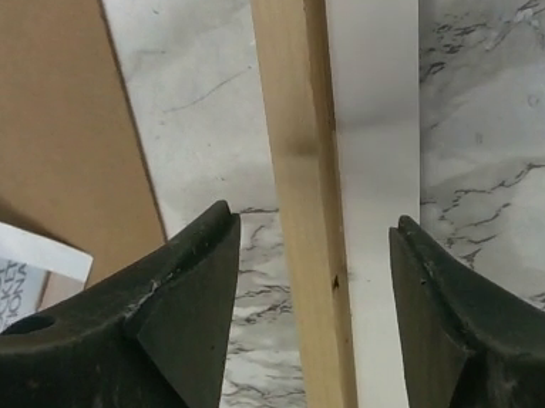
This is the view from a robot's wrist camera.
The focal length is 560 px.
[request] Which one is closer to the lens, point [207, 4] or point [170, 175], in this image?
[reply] Point [207, 4] is the nearer one.
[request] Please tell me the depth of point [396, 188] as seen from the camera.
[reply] Maybe 176 mm.
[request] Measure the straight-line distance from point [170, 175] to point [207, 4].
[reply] It comes to 66 mm.
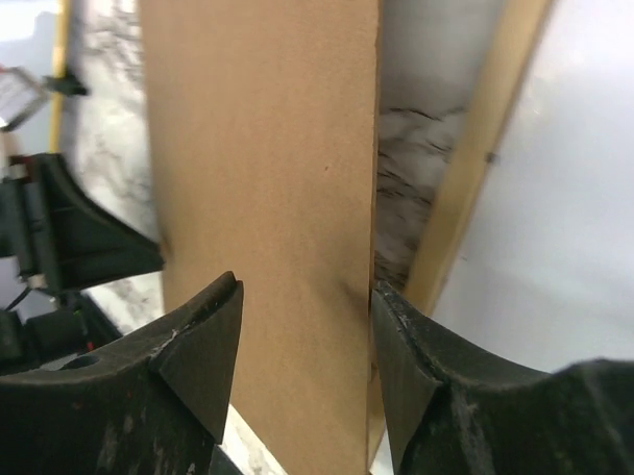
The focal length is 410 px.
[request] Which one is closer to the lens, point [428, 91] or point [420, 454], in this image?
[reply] Point [420, 454] is the nearer one.
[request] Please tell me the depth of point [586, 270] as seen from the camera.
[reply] Maybe 172 mm.
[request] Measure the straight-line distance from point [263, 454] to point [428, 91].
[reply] It comes to 314 mm.
